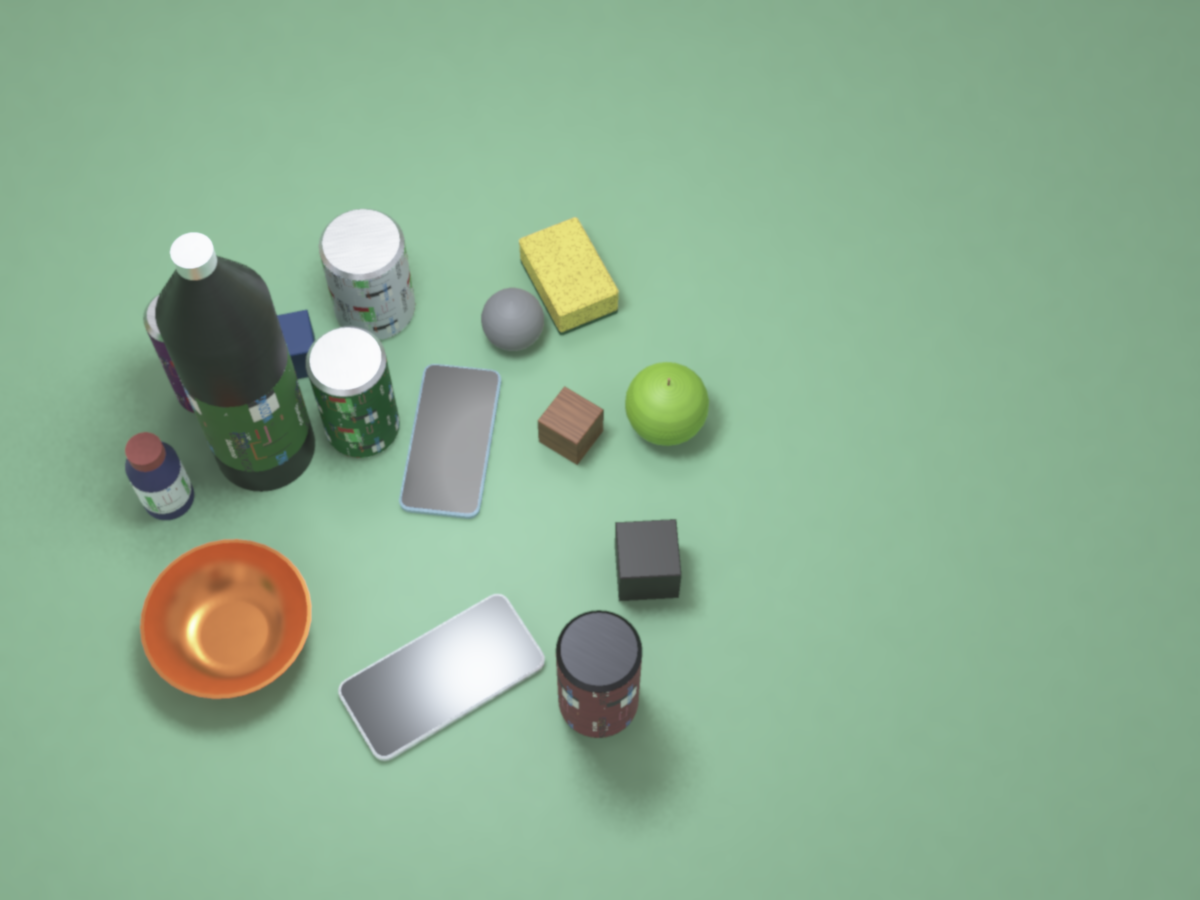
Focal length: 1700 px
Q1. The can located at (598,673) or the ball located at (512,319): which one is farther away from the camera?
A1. The ball.

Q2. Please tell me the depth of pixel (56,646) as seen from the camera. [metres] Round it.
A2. Estimated at 1.4 m.

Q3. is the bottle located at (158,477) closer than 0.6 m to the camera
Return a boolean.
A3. False

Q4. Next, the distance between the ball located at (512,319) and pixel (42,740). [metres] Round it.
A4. Approximately 0.5 m.

